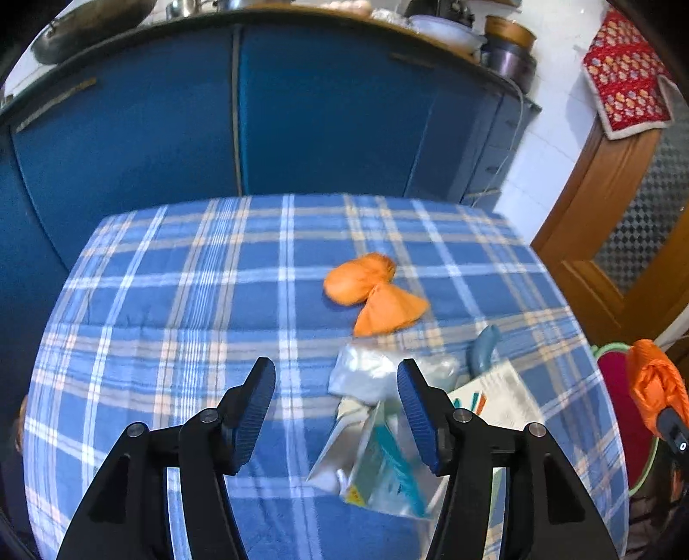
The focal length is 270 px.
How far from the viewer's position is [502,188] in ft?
3.606

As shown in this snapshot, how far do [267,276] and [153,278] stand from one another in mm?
105

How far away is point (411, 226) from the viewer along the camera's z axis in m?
0.271

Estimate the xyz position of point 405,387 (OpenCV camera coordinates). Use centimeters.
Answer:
(2.8, 4.0, 10.6)

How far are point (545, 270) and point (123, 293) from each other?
0.462 metres

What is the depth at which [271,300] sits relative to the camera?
0.191m

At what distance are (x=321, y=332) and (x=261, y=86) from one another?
0.391 m

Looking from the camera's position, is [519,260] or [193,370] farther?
[519,260]

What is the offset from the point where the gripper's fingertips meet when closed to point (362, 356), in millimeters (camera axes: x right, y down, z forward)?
(13, -3, 6)

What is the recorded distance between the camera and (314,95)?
37.0cm

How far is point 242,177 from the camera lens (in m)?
0.424

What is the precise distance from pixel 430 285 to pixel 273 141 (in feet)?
1.224

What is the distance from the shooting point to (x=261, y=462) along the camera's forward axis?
0.400ft

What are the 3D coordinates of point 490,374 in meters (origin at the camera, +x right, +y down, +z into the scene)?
(0.081, 0.043, 0.121)

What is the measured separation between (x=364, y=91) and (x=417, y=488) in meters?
0.576

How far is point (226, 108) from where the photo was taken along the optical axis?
0.310 meters

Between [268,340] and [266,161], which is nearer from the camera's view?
[268,340]

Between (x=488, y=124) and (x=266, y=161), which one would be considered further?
(x=488, y=124)

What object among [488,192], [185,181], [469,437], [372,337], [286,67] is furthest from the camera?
[488,192]

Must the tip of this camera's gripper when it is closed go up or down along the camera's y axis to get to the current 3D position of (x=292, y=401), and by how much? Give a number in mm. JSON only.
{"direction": "down", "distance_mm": 29}

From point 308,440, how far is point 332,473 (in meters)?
0.030

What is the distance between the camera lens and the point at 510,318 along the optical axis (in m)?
0.206

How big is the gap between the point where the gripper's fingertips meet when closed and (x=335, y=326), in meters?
0.055

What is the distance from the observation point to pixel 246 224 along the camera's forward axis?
24.2cm

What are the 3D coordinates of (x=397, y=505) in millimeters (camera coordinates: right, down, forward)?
(27, 98, 92)

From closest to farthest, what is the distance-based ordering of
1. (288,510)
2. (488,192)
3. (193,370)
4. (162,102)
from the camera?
(288,510) → (193,370) → (162,102) → (488,192)

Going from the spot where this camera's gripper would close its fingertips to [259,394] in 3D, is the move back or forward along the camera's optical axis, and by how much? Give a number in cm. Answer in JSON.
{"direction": "back", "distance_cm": 3.5}
